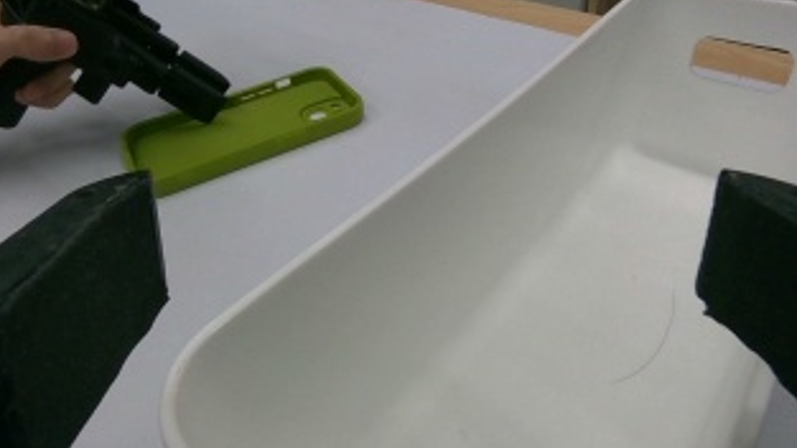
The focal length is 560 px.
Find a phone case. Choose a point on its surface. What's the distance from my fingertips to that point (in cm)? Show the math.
Where the fingertips would meet: pixel (422, 184), depth ~ 11.2 cm
Phone case: pixel (301, 108), depth ~ 38.4 cm
Forward = object depth - fingertip depth = 38.4 - 11.2 = 27.2 cm
Right of the fingertips ~ -6.2 cm
Down from the fingertips ~ -3.7 cm
Straight-line distance = sqrt(forward**2 + right**2 + down**2) = sqrt(27.2**2 + (-6.2)**2 + (-3.7)**2) = 28.1 cm
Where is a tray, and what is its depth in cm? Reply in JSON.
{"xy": [485, 327], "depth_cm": 22.5}
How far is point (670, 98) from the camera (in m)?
0.283
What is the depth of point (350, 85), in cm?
41.3
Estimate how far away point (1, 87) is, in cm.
33.8
